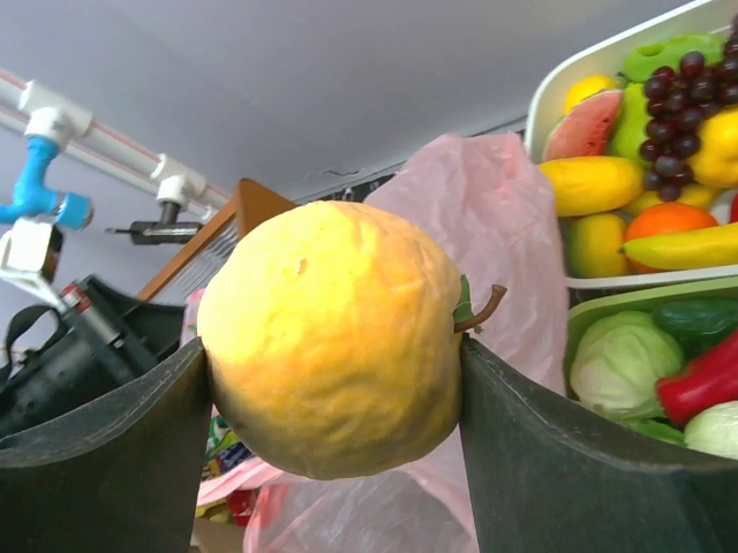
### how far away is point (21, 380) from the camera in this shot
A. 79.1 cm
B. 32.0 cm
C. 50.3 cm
B

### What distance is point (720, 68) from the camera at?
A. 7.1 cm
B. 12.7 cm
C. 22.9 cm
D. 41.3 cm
D

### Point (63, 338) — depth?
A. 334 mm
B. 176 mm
A

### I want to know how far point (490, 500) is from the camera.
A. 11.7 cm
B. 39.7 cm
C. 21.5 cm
A

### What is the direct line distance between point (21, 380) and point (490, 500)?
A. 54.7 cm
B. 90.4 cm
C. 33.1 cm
C

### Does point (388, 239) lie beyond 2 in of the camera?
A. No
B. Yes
B

